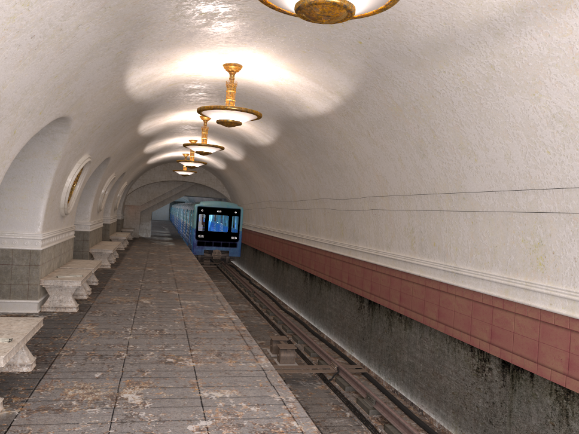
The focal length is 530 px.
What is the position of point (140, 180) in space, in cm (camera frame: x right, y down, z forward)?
(-743, -183, 2636)

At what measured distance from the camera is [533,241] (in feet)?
18.1

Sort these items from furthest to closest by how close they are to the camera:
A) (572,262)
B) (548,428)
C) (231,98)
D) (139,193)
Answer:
(139,193), (231,98), (548,428), (572,262)

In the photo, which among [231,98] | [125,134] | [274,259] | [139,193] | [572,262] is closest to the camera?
[572,262]

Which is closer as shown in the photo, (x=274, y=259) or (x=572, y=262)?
(x=572, y=262)

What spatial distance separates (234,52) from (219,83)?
78.9 inches

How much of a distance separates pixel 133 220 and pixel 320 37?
917 inches

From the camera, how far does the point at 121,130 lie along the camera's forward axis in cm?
1093

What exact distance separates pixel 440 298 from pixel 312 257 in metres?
6.26

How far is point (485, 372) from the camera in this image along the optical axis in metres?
6.42

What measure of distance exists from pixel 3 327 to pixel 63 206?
4645 mm

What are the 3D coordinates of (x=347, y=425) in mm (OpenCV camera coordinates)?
(817, 2931, 7449)

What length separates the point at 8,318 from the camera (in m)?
5.51

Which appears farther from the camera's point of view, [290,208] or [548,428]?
[290,208]

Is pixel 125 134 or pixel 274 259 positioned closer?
pixel 125 134

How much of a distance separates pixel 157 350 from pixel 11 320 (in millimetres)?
1732

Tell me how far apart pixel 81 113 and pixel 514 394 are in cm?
652

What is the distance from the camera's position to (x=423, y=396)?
784 centimetres

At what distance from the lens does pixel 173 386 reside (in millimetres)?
5242

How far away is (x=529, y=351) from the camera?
5.57 metres

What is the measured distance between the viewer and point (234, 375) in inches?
225

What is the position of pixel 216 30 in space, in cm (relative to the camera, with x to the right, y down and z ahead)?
(-90, -229, 650)

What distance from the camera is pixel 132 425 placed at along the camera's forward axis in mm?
4261
